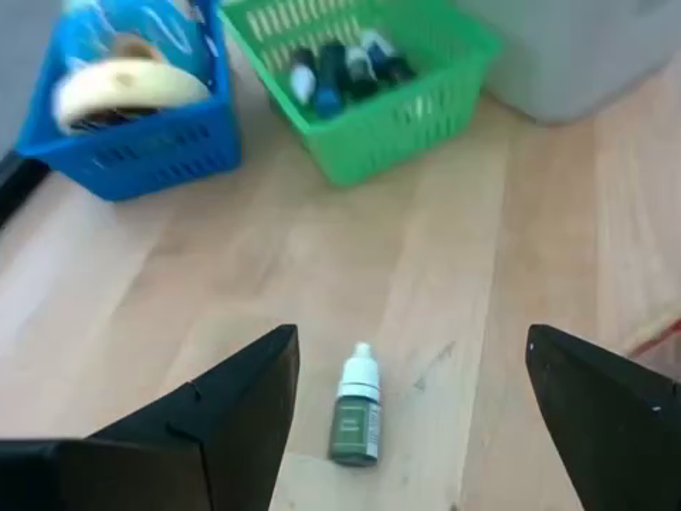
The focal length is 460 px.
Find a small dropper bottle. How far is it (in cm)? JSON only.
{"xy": [355, 416], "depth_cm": 17.6}
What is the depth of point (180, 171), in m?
0.275
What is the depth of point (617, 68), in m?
0.252
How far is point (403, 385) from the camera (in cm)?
19.8
